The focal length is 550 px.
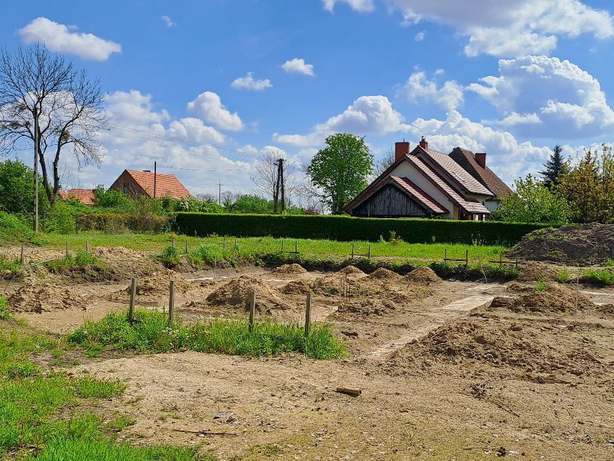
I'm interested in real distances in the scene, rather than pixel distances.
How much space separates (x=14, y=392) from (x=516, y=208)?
103 feet

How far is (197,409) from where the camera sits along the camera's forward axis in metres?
6.93

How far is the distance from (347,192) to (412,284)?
4088 cm

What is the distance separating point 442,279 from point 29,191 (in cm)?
2973

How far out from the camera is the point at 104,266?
20.4 metres

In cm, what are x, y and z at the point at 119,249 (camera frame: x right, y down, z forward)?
(-794, 83, 2363)

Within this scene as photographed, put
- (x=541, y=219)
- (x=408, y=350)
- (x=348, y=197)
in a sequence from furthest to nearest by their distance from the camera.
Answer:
1. (x=348, y=197)
2. (x=541, y=219)
3. (x=408, y=350)

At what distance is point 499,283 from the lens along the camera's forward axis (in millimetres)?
21163

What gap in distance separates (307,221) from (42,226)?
16785mm

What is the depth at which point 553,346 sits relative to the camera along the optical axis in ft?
33.3

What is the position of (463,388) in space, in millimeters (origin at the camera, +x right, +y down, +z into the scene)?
(2369, 2390, 8072)

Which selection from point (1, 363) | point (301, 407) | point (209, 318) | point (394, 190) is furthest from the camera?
point (394, 190)

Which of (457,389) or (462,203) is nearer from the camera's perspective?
(457,389)

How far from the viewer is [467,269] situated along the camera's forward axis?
22.3 m

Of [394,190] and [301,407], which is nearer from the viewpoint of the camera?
[301,407]

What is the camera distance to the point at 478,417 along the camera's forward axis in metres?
6.78

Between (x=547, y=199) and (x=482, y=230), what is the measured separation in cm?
492

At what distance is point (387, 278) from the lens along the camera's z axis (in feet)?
63.5

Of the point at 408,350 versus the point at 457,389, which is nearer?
the point at 457,389

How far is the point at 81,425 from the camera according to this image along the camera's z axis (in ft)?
19.8

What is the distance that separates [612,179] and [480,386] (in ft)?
101

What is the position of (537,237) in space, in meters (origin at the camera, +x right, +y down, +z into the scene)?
(11.63, 0.37, 27.09)

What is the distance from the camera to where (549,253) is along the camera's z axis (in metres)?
25.6
